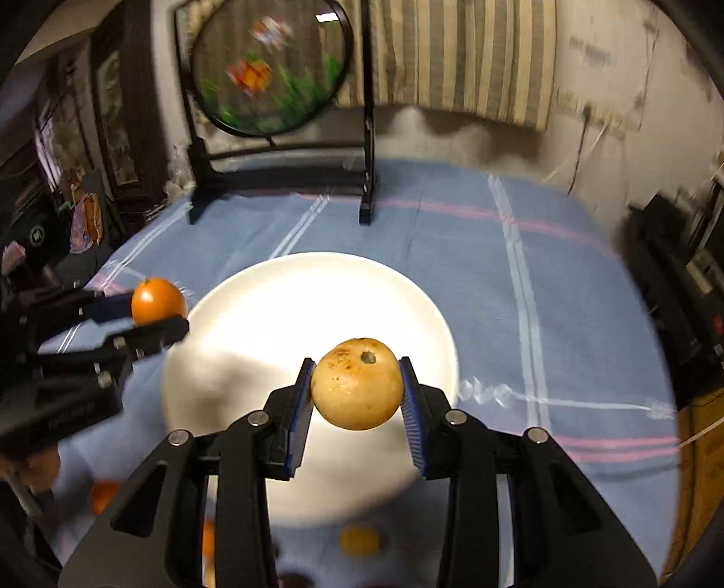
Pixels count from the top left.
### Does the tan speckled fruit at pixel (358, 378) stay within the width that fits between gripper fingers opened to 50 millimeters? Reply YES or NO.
YES

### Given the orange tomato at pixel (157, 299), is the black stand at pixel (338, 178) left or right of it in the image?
right

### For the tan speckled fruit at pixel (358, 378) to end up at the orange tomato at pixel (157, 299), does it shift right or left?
left

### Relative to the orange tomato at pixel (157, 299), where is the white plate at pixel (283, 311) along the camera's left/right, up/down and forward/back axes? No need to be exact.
right: 38 millimeters; down: 14 millimeters; forward: 150 millimeters

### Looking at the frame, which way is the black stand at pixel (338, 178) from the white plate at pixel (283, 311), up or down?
up

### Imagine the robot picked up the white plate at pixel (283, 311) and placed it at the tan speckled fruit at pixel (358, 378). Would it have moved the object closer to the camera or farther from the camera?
closer

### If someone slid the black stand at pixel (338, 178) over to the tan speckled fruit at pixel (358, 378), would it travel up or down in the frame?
down

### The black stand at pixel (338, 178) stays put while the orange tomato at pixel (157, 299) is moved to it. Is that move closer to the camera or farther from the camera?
farther

